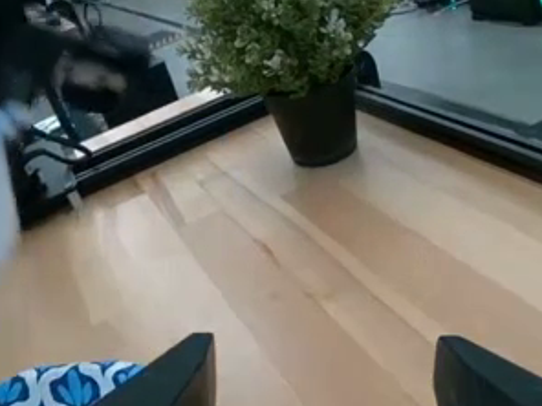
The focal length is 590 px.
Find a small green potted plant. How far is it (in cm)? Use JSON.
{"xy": [293, 0], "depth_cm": 44.1}
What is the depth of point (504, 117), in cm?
250.9
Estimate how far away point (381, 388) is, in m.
0.32
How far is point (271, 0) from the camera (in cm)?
44.5
